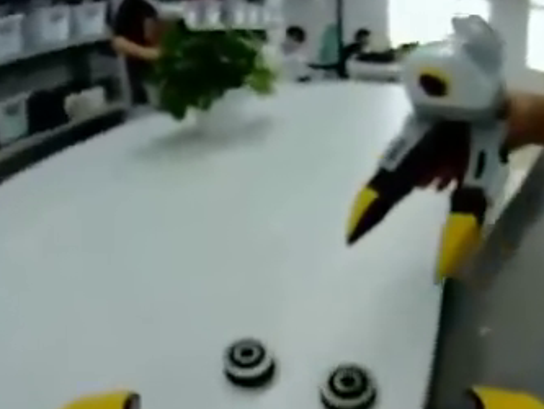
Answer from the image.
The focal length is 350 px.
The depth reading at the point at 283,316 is 327 millimeters.
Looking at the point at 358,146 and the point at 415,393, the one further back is the point at 358,146.
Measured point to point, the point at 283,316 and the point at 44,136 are 2244 millimeters apart.
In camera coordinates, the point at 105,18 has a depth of 2049 millimeters.
